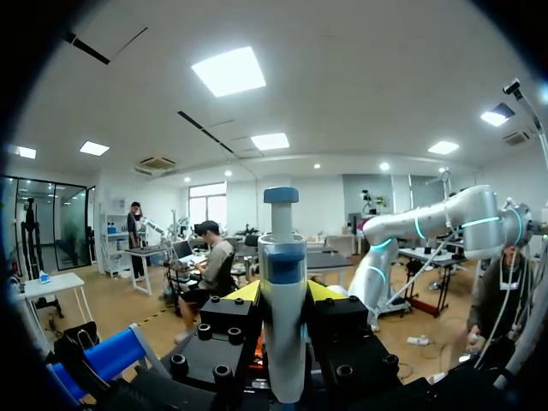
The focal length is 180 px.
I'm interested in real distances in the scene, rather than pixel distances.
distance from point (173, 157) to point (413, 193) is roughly 22.5 ft
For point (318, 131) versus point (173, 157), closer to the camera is point (318, 131).
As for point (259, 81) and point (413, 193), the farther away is point (413, 193).
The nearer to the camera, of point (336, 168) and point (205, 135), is point (205, 135).
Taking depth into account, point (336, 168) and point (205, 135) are 11.2 ft apart.
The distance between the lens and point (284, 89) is 5.6 ft.
